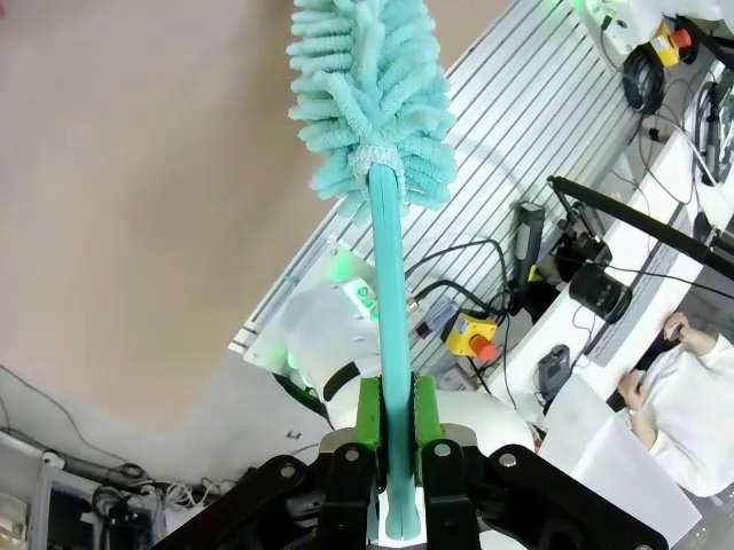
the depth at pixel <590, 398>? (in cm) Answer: approximately 63.3 centimetres
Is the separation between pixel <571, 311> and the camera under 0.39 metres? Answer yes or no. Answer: no
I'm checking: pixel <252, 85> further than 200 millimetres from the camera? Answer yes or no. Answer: yes
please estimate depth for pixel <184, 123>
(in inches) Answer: approximately 13.0 inches
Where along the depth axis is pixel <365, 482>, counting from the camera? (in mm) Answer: approximately 92 millimetres
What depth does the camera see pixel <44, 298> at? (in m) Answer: approximately 0.339 metres
